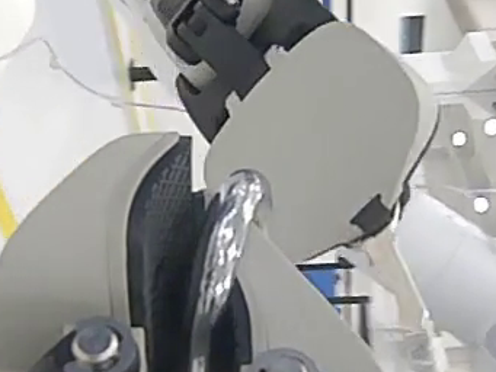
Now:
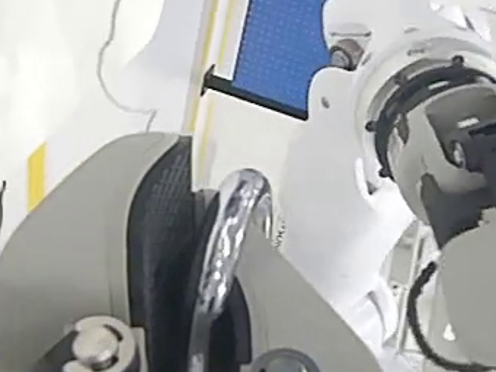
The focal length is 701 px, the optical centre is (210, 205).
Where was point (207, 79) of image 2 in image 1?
[131, 74]
